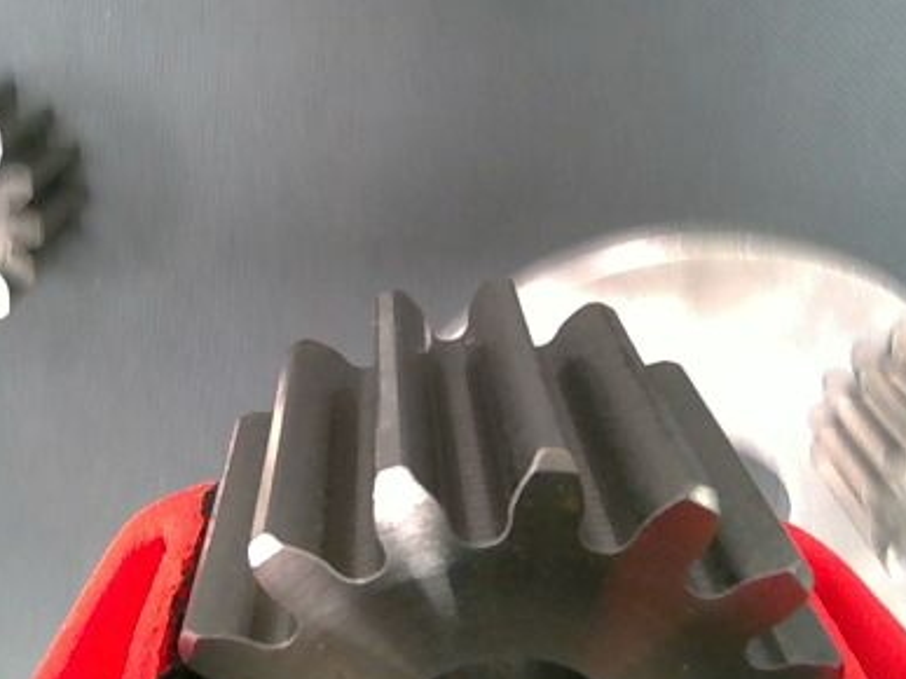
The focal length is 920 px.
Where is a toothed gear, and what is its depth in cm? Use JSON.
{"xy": [497, 623], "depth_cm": 6.5}
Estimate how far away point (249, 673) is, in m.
0.07
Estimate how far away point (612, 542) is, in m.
0.06
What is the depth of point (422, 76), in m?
0.17
